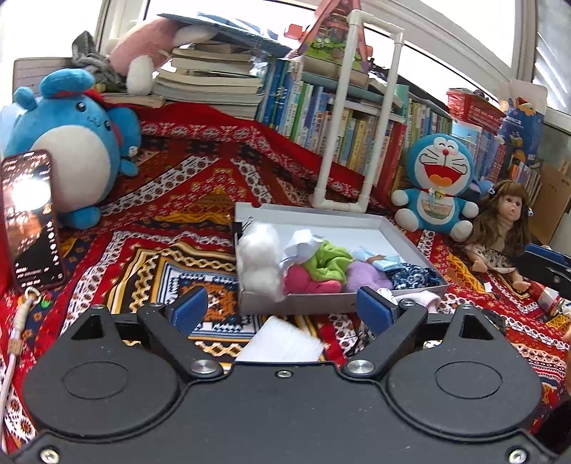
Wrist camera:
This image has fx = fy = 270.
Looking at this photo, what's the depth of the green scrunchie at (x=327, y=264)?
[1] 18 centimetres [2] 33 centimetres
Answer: 2
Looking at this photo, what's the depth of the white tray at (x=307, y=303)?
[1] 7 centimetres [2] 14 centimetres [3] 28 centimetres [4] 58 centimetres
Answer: 3
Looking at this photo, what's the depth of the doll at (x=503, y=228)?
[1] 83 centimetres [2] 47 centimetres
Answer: 2
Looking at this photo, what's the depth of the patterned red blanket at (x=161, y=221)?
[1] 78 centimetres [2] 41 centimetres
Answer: 2
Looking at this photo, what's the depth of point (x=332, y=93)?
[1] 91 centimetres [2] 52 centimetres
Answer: 2
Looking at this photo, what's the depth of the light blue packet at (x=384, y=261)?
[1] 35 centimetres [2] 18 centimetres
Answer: 1
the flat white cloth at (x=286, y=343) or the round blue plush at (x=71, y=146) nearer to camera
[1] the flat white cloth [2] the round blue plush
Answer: 1
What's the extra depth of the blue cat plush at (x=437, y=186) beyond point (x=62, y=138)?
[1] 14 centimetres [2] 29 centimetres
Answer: 2
